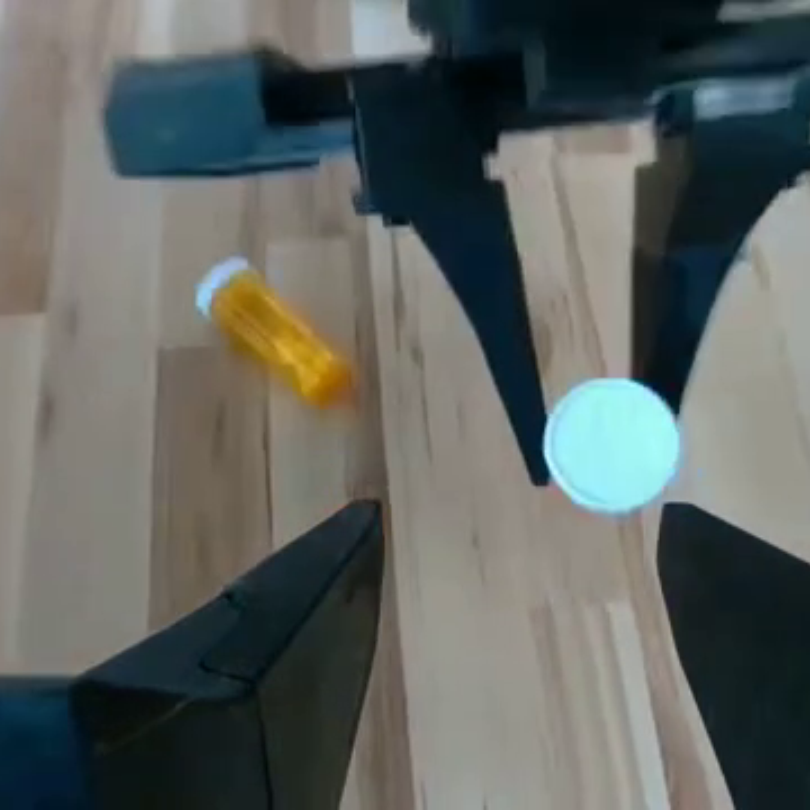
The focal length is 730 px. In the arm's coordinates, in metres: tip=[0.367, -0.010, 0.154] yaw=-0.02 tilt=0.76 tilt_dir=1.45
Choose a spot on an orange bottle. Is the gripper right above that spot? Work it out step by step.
Orange bottle: pixel (235, 300)
Spot straight below the gripper: (454, 646)
Gap right in the picture ≈ -0.088 m
Gap up in the picture ≈ 0.124 m
Picture right, in the arm's axes = (cos(yaw), sin(yaw)) = (cos(-0.02), sin(-0.02)) = (1.000, -0.020)
Picture up, in the arm's axes = (-sin(yaw), cos(yaw)) = (0.020, 1.000)
Move = gap right * picture right + gap up * picture up = -0.088 * (1.000, -0.020) + 0.124 * (0.020, 1.000) = (-0.086, 0.126) m
Goal = tip + move = (0.367, -0.010) + (-0.086, 0.126) = (0.281, 0.116) m
Distance to move = sqrt((-0.086)^2 + 0.126^2) = 0.153 m
Lined up (within 0.02 m)? 0.153 >= 0.02, so no
